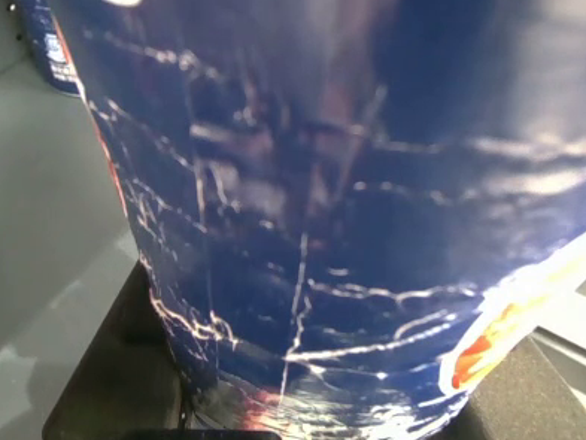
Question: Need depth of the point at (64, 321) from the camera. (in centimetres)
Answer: 23.3

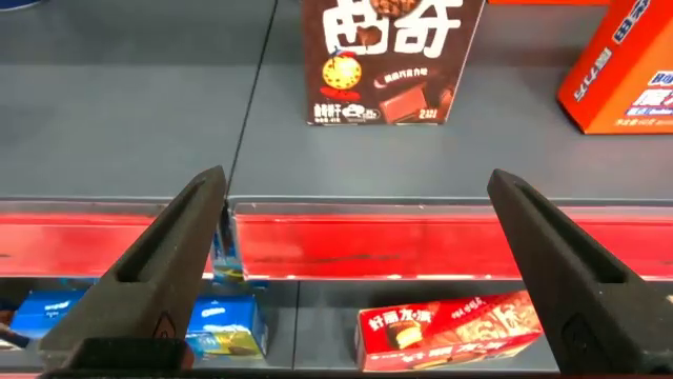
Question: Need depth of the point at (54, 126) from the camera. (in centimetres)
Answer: 22.4

